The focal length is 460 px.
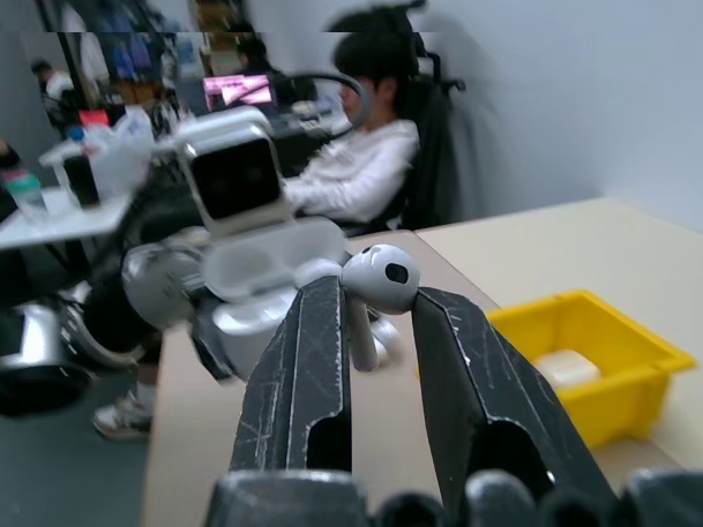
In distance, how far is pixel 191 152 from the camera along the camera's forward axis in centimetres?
20.1

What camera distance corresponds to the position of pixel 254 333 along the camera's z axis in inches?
6.19

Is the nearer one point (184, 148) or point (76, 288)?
point (184, 148)

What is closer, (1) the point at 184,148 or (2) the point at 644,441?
(1) the point at 184,148

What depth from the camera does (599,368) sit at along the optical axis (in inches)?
15.71

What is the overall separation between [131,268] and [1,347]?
4.13 inches

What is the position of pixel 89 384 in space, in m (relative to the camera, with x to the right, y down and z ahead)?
(-0.191, 0.088, 0.326)

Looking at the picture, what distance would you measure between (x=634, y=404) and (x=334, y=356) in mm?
328

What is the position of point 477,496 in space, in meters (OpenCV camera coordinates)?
(0.014, 0.025, 0.049)

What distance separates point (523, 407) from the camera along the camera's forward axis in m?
0.062

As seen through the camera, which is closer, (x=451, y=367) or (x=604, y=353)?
(x=451, y=367)

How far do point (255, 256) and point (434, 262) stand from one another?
1.621ft

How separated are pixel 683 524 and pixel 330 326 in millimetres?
49

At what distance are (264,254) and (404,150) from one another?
3.565 feet

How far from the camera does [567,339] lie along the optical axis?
41.3 cm

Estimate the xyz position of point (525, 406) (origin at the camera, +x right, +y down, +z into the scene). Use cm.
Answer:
(2.4, 2.0, 6.2)

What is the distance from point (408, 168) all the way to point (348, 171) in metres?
0.164

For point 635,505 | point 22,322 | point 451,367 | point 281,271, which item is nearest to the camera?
point 635,505

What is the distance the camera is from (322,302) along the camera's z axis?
81 mm

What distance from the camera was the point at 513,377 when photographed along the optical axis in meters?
0.066

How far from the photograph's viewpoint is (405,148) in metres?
1.218

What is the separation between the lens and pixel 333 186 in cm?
121.3

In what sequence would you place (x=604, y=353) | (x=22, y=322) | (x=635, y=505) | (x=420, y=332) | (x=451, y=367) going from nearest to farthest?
(x=635, y=505) → (x=451, y=367) → (x=420, y=332) → (x=22, y=322) → (x=604, y=353)
